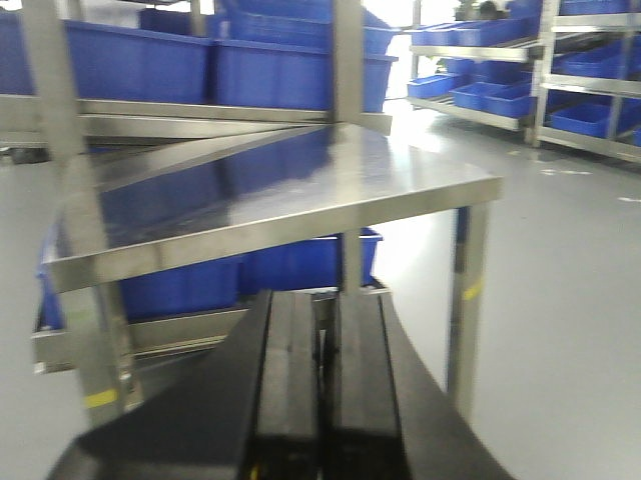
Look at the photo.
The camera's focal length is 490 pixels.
Pixel (150,146): less than 52 centimeters from camera?
No.

Please tell me the depth of pixel (298,126) as seen from the camera.
Roughly 110.3 centimeters from the viewpoint.

Judging by depth only, is pixel (372,240) nearer to the viewer than pixel (317,95)?
No.

At what distance from the camera does pixel (506,354) appear?
It's roughly 173.1 centimeters from the lens.

distance camera pixel (99,65)
Around 100.3 centimeters.

